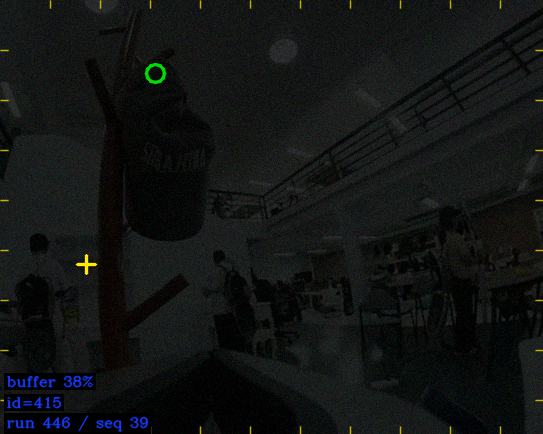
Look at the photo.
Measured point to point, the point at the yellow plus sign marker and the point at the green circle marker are 2.89 meters apart.
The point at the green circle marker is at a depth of 0.22 meters.
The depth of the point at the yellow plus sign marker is 2.02 meters.
